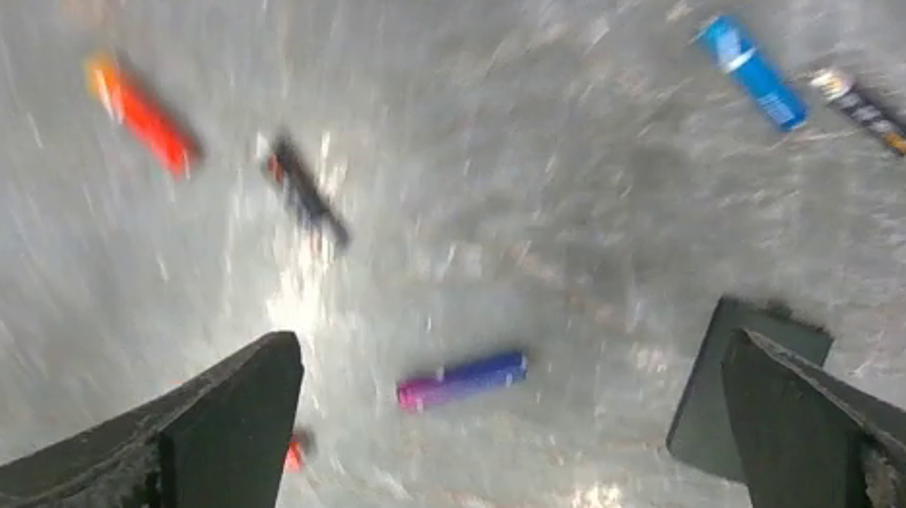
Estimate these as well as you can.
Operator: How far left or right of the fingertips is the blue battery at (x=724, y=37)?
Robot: Something like 7 cm right.
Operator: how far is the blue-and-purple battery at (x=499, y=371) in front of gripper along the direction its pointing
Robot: I'd say 5 cm.
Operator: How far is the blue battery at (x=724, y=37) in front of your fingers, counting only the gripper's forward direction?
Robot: Roughly 11 cm ahead of the tips.
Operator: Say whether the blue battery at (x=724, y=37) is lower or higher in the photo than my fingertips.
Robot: In the photo, the blue battery at (x=724, y=37) appears higher than the fingertips.
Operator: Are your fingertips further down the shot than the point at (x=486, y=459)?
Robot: No.
